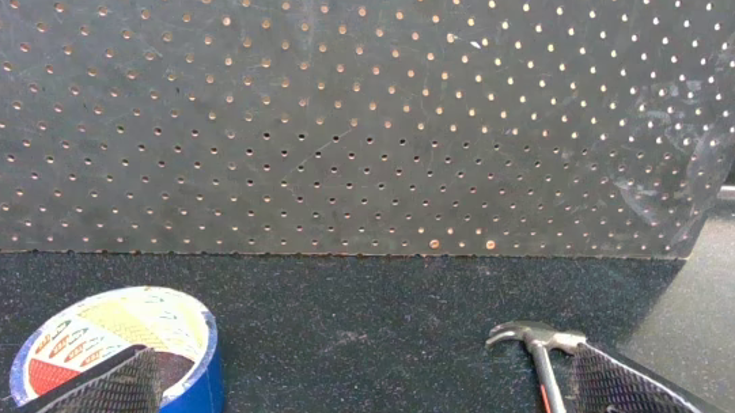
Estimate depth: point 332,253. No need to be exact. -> 37 centimetres
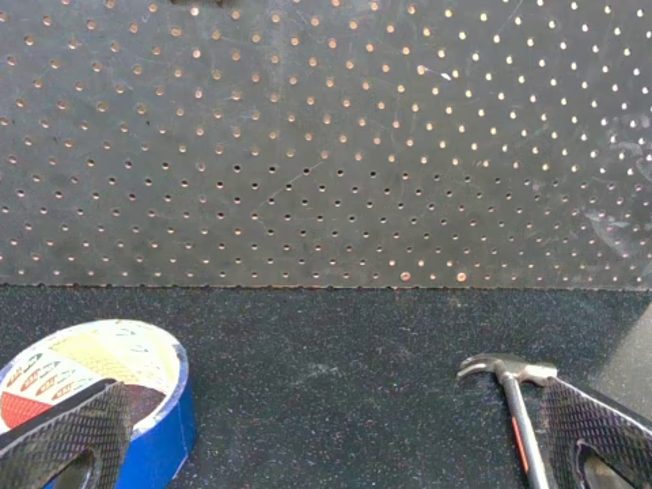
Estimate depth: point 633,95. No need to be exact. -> 32 centimetres
